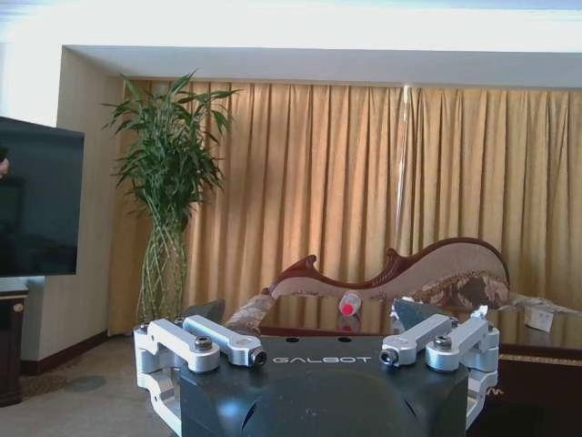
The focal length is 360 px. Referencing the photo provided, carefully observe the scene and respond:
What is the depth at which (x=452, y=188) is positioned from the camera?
3066 mm

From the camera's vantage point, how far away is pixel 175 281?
2518mm

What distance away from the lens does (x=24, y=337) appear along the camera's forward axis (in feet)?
7.890

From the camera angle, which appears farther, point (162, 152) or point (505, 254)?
point (505, 254)

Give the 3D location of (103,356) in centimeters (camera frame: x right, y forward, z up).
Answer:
(-148.0, 278.1, -103.9)

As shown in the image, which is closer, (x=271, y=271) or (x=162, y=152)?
(x=162, y=152)

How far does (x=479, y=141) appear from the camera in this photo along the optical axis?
10.018ft

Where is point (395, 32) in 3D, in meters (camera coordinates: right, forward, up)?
(0.659, 2.279, 1.226)

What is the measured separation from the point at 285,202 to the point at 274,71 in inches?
42.03

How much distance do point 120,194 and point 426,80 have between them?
9.060ft

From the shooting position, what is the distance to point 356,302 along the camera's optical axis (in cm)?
114.1

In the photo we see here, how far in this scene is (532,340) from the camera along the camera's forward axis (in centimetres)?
96.2

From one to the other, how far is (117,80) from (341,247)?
243.7 cm

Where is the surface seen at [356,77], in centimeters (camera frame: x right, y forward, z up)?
(50.4, 282.1, 115.2)

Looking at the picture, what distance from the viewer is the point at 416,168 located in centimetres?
307.8

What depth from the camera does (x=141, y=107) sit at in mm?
2322

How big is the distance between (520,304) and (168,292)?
2.271m

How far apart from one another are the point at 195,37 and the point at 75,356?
2.517 metres

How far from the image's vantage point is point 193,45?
7.867 ft

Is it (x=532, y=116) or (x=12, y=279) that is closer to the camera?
(x=12, y=279)

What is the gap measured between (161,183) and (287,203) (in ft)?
3.713
